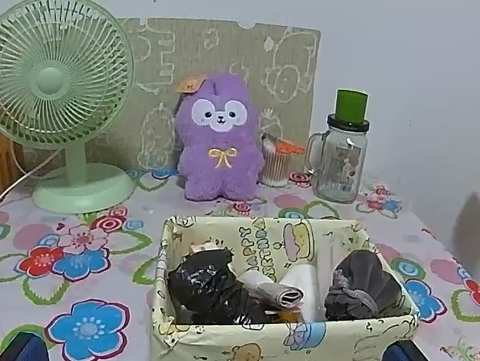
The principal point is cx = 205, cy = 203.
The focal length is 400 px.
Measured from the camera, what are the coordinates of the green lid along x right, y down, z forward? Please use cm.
(22.5, -18.4, 59.8)
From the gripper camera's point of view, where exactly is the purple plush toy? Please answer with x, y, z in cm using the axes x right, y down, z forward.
(0.9, -13.2, 62.5)
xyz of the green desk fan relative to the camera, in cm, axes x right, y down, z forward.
(-19.6, -15.6, 46.7)
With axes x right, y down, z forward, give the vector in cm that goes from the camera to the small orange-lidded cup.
(11.2, -10.1, 69.2)
